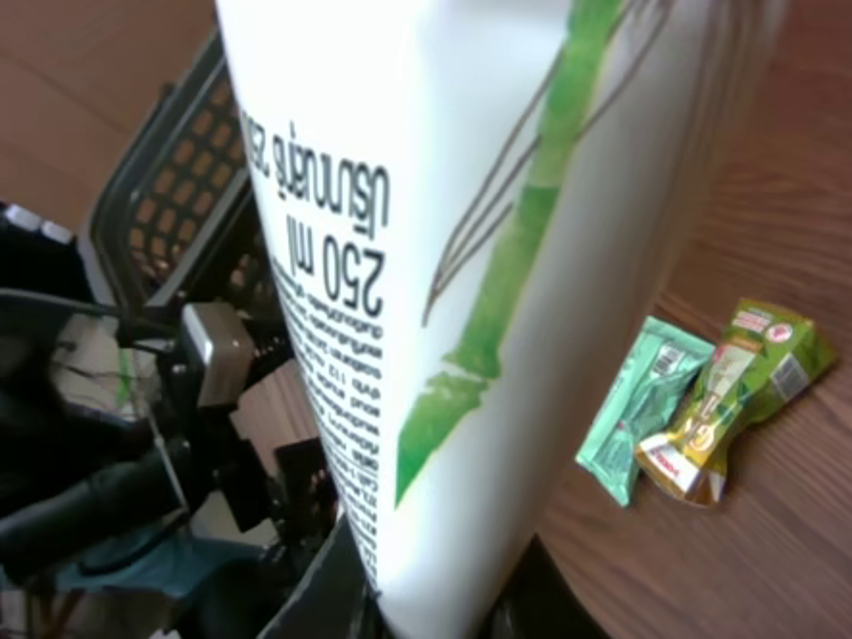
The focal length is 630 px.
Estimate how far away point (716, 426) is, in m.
0.369
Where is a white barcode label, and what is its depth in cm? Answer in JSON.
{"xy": [791, 380], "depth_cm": 37.2}
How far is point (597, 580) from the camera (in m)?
0.436
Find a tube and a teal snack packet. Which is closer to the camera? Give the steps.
Tube: at (491, 91), depth ~ 4.9 cm
Teal snack packet: at (666, 357), depth ~ 44.3 cm
Depths: 4.9 < 44.3
Answer: tube
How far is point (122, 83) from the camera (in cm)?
75.9
